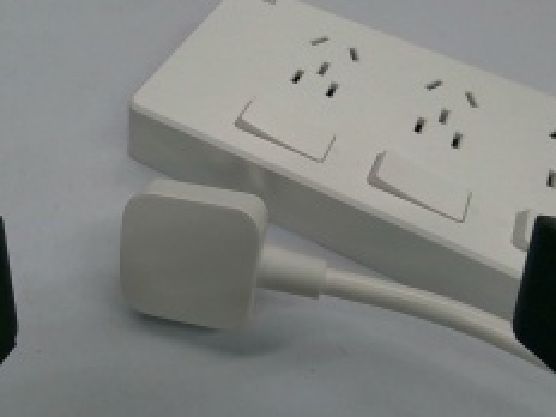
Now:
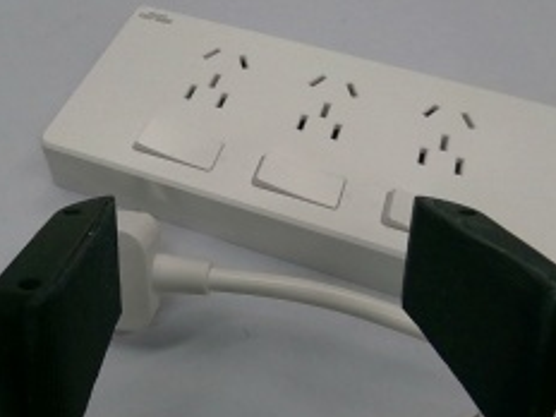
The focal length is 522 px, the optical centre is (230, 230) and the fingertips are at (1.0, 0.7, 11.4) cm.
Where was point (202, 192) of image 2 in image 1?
[312, 184]
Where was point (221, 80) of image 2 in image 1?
[330, 69]
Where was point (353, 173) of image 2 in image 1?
[478, 186]
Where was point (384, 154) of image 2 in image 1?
[510, 171]
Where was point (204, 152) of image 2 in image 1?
[315, 141]
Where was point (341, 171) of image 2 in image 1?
[465, 182]
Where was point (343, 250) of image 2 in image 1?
[465, 269]
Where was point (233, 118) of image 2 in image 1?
[345, 110]
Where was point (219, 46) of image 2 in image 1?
[327, 35]
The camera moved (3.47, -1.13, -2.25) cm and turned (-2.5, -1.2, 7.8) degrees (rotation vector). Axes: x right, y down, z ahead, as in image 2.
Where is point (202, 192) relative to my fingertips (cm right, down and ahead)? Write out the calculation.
Same point in image 1: (312, 184)
Lens distortion: small
With the camera's turn undone = (312, 184) rotated by (2.5, 1.2, -7.8) degrees = (315, 149)
Disparity in x = 315 - 202 = 113 px
Pixels from centre = 315 - 230 = 85 px
Depth = (focal length * move right - pixels from centre * move ahead) / disparity = (522 * 3.47 - 85 * (-2.25)) / 113 = (1811.34 - (-191.25)) / 113 = 2002.59 / 113 = 17.7 cm
Right of the camera = (x - centre x) * depth / focal length = (202 - 230) * 17.7 / 522 = -0.9 cm
Down from the camera = (y - centre y) * depth / focal length = (192 - 230) * 17.7 / 522 = -1.3 cm
From the fingertips = (right, down, depth) - fingertips = (-0.9, -1.3, 17.7) - (1.0, 0.7, 11.4) = (-1.9, -2.0, 6.3) cm
Between the fingers? no
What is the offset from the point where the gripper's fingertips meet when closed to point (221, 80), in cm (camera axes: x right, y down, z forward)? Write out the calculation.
Same point in image 1: (330, 69)
Lens distortion: small
With the camera's turn undone = (330, 69) rotated by (2.5, 1.2, -7.8) degrees = (318, 30)
Disparity in x = 318 - 221 = 97 px
Pixels from centre = 318 - 230 = 88 px
Depth = (focal length * move right - pixels from centre * move ahead) / disparity = (522 * 3.47 - 88 * (-2.25)) / 97 = (1811.34 - (-198)) / 97 = 2009.34 / 97 = 20.7 cm
Right of the camera = (x - centre x) * depth / focal length = (221 - 230) * 20.7 / 522 = -0.4 cm
Down from the camera = (y - centre y) * depth / focal length = (80 - 230) * 20.7 / 522 = -5.9 cm
From the fingertips = (right, down, depth) - fingertips = (-0.4, -5.9, 20.7) - (1.0, 0.7, 11.4) = (-1.4, -6.6, 9.3) cm
Between the fingers? no
